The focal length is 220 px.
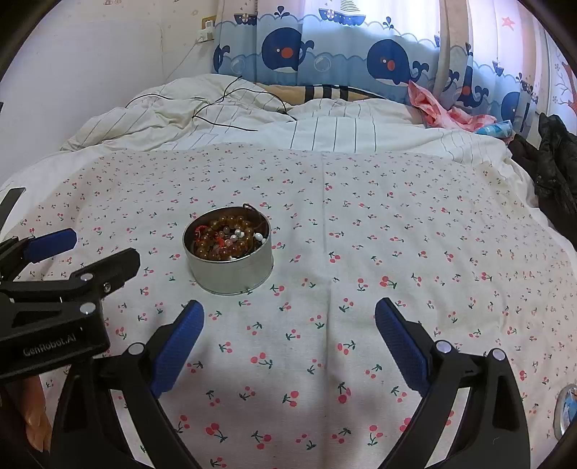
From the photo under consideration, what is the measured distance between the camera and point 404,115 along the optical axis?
0.689 meters

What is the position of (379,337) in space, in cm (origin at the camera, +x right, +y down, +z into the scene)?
(7.9, 8.3, 16.9)

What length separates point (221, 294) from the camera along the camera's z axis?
211 millimetres

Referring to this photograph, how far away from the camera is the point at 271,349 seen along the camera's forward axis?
169 millimetres

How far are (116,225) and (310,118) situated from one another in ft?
1.796

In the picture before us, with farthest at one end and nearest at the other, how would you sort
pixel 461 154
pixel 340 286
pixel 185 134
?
pixel 185 134
pixel 461 154
pixel 340 286

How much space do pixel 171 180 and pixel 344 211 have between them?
33.9 cm

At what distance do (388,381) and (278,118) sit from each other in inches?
29.65

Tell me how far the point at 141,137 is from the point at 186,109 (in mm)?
191

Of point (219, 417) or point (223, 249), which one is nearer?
point (219, 417)

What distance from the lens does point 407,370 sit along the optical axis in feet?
0.233

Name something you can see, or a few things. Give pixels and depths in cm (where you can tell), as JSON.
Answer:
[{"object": "round lid", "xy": [566, 409]}, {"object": "beads", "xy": [227, 240], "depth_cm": 23.6}]

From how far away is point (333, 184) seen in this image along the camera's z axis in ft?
1.171

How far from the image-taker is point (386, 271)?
0.724ft

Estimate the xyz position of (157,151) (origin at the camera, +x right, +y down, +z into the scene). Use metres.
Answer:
(-0.376, -0.258, 0.514)

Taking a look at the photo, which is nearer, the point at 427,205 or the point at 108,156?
the point at 427,205

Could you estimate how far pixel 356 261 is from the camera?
235 mm

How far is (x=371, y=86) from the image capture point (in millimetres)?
765
